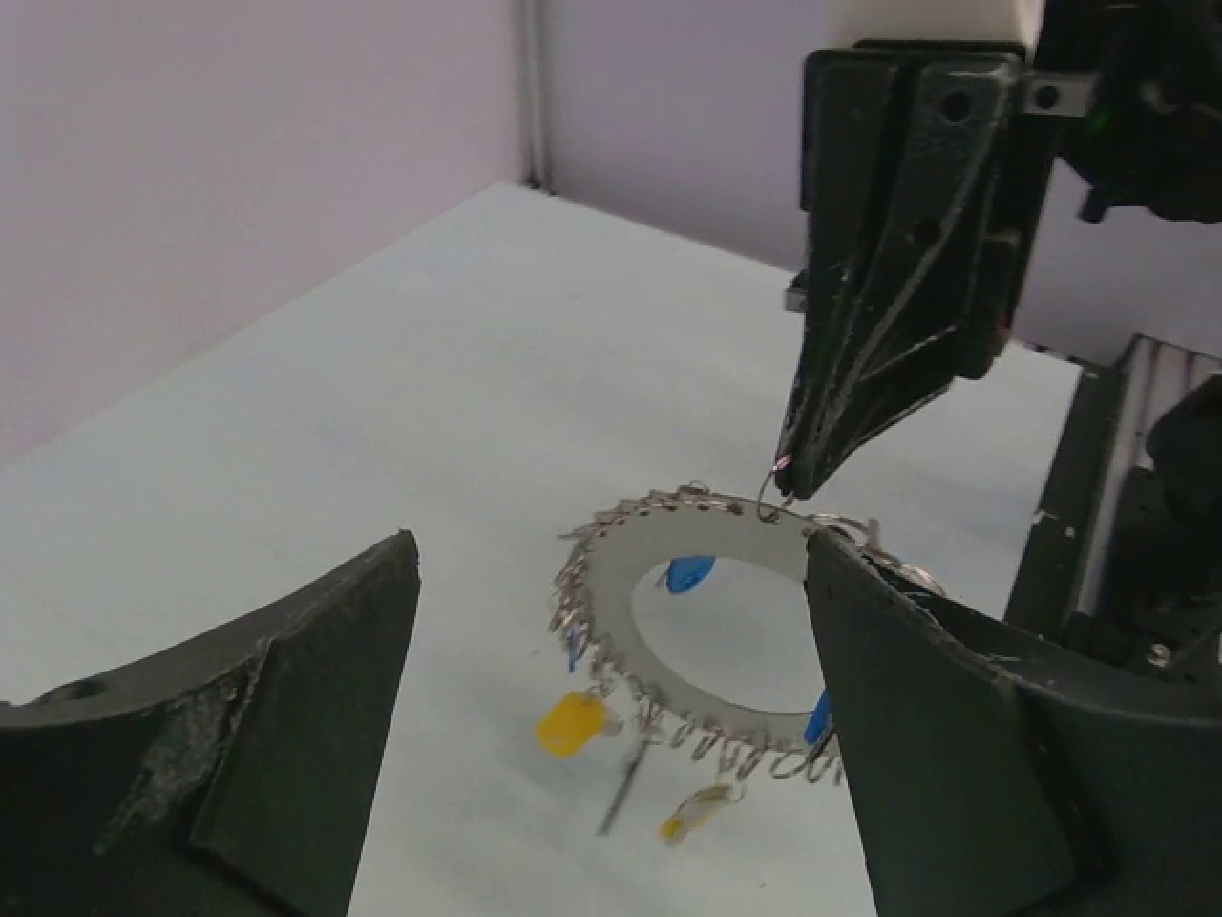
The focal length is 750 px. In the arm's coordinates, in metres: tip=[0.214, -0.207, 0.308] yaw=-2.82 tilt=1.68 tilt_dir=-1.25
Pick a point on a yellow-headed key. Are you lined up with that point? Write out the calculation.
Yellow-headed key: pixel (569, 723)
Going straight down, the gripper lands: below the image
Error right in the image ≈ -0.019 m
Error up in the image ≈ 0.076 m
Image right, in the arm's axes = (cos(yaw), sin(yaw)) = (cos(-2.82), sin(-2.82)) = (-0.949, -0.316)
Image up, in the arm's axes = (-sin(yaw), cos(yaw)) = (0.316, -0.949)
Move = error right × image right + error up × image up = -0.019 × (-0.949, -0.316) + 0.076 × (0.316, -0.949) = (0.042, -0.066) m
Goal = tip + move = (0.214, -0.207) + (0.042, -0.066) = (0.256, -0.273) m
Distance to move = √(0.042² + (-0.066)²) = 0.078 m
Lined up (within 0.02 m)? 0.078 ≥ 0.02, so no
